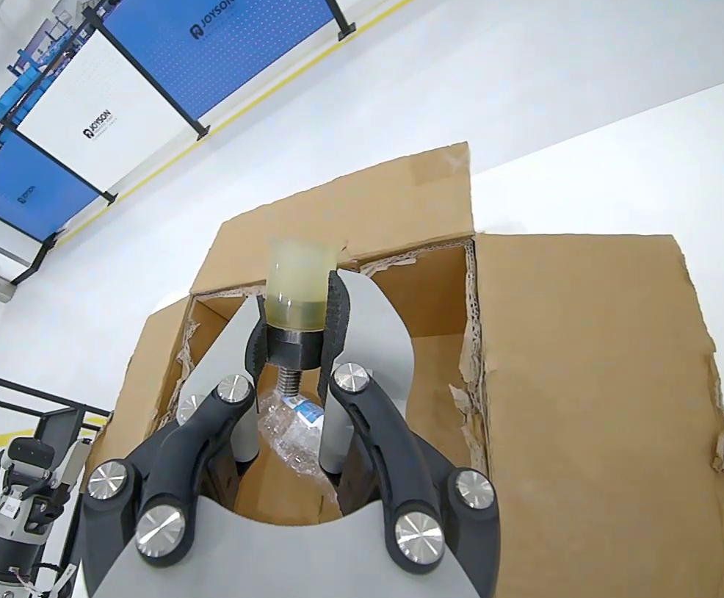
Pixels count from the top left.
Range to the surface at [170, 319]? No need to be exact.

0.39m

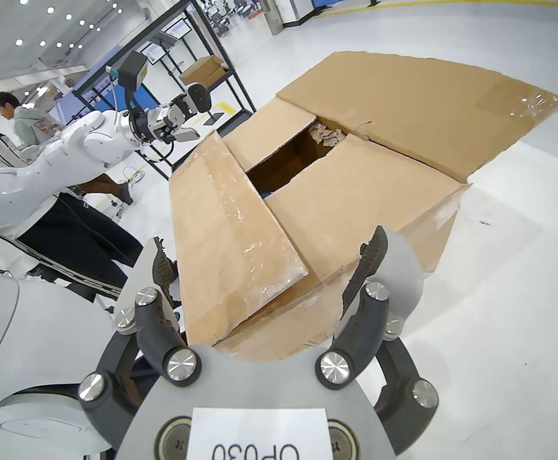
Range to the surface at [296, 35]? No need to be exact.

3.27m

